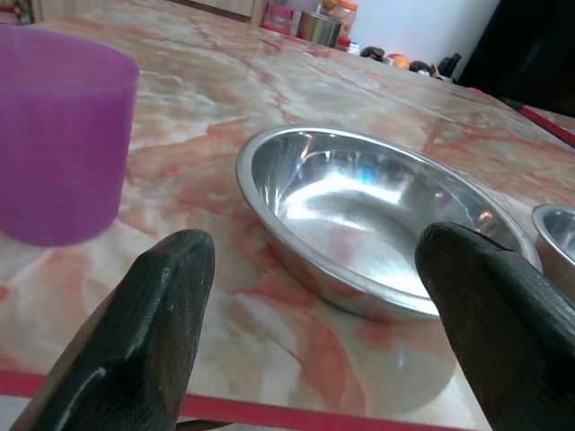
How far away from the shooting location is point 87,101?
0.138 m

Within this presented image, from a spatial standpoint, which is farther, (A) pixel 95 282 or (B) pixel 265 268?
(B) pixel 265 268

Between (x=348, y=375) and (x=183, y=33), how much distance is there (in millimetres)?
612

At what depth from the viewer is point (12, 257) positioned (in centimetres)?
16.6

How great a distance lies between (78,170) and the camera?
15.5 centimetres

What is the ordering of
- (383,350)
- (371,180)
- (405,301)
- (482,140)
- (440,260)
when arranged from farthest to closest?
(482,140), (371,180), (383,350), (405,301), (440,260)

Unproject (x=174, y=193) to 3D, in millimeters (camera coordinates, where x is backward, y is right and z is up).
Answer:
(-236, -75, 14)

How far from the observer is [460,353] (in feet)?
0.274

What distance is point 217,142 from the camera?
1.016 feet

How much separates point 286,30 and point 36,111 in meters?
1.221

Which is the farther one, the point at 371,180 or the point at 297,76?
the point at 297,76

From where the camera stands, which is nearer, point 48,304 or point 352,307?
point 48,304

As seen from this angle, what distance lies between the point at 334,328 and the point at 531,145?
0.588 meters

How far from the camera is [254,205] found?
0.563 feet

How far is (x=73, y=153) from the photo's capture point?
147mm

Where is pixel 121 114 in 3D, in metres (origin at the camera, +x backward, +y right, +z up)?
(-0.157, -0.073, 0.044)

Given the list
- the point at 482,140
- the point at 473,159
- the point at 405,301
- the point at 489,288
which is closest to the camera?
the point at 489,288

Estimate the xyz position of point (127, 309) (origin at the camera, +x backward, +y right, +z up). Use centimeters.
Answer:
(-6.2, -2.8, -1.6)

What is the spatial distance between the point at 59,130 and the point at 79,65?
43 mm

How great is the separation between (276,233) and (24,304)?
107 mm

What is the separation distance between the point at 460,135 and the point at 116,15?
1.879 feet

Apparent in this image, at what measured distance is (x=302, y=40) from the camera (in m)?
0.840

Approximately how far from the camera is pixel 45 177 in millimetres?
149
